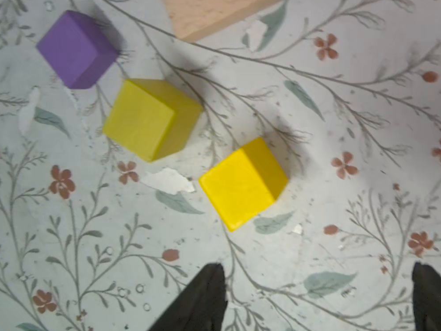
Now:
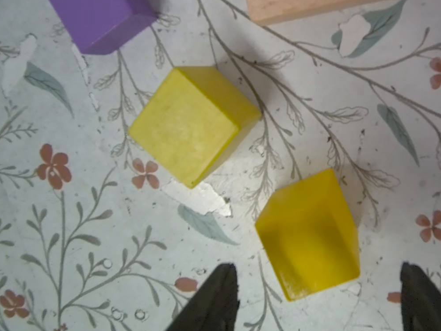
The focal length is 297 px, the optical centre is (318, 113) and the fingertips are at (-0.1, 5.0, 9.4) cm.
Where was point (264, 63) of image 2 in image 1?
[198, 69]
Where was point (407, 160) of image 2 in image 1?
[314, 118]
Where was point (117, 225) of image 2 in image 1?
[113, 217]
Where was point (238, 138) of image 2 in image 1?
[187, 127]
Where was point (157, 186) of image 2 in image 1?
[137, 179]
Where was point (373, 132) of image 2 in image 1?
[285, 102]
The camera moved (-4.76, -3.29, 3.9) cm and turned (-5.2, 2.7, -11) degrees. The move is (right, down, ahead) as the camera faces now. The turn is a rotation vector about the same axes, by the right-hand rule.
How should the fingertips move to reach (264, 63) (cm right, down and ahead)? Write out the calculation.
Match in image 1: (198, 69)
Lens distortion: small
With the camera's turn undone = (198, 69) rotated by (5.2, -2.7, 11) degrees = (192, 15)
Shift in x = 192 - 264 = -72 px
Pixels from centre = 192 - 318 = -126 px
Depth = (focal length · move right - pixels from centre · move ahead) / shift = (297 · (-4.76) - (-126) · 3.9) / (-72) = (-1413.72 - (-491.4)) / (-72) = -922.32 / (-72) = 12.8 cm
Right of the camera ≈ -2.3 cm
Down from the camera ≈ -2.0 cm
Offset = (right, down, depth) - fingertips = (-2.3, -2.0, 12.8) - (-0.1, 5.0, 9.4) = (-2.2, -7.0, 3.4) cm
Between the fingers? no
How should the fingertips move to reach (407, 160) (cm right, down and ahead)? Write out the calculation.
Match in image 1: (314, 118)
Lens distortion: small
With the camera's turn undone = (314, 118) rotated by (5.2, -2.7, 11) degrees = (302, 89)
Shift in x = 302 - 407 = -105 px
Pixels from centre = 302 - 318 = -16 px
Depth = (focal length · move right - pixels from centre · move ahead) / shift = (297 · (-4.76) - (-16) · 3.9) / (-105) = (-1413.72 - (-62.4)) / (-105) = -1351.32 / (-105) = 12.9 cm
Right of the camera ≈ 3.8 cm
Down from the camera ≈ 1.9 cm
Offset = (right, down, depth) - fingertips = (3.8, 1.9, 12.9) - (-0.1, 5.0, 9.4) = (3.9, -3.1, 3.5) cm
Between the fingers? no
